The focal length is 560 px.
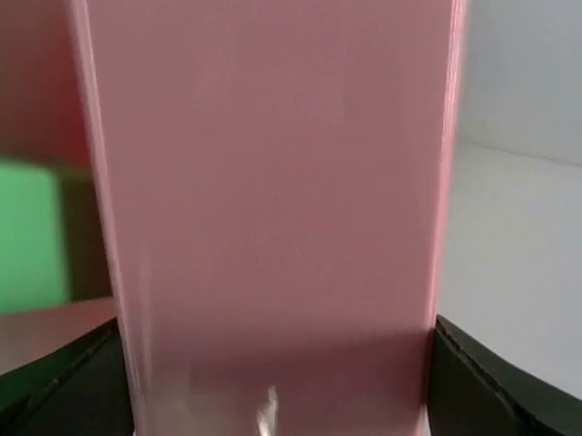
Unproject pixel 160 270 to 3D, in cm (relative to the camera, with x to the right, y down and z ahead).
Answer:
(-2.7, 1.1, 11.8)

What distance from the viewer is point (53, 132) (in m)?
0.146

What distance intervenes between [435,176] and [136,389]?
8.2cm

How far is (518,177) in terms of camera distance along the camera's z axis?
61.5 cm

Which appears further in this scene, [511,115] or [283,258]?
[511,115]

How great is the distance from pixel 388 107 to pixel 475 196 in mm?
533

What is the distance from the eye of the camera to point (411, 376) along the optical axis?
0.129m

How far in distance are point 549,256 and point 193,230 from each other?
517 mm

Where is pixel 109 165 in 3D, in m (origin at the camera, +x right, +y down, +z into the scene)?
(-0.035, -0.010, 0.112)

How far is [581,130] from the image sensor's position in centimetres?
57.3

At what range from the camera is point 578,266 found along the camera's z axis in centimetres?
53.7

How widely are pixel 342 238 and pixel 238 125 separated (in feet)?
0.104

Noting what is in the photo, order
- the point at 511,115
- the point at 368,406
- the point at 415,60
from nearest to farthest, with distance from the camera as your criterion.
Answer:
1. the point at 415,60
2. the point at 368,406
3. the point at 511,115

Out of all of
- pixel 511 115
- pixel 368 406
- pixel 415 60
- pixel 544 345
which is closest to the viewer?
pixel 415 60

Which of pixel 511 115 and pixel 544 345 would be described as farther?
pixel 511 115

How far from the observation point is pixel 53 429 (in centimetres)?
9.2

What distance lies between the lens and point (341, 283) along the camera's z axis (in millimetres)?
122

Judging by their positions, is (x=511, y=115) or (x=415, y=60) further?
(x=511, y=115)

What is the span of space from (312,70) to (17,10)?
0.233 feet

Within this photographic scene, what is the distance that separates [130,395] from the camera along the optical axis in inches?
5.08

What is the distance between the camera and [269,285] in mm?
121

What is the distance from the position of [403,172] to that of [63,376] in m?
0.076

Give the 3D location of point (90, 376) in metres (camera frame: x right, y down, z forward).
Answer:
(-0.039, 0.031, 0.108)
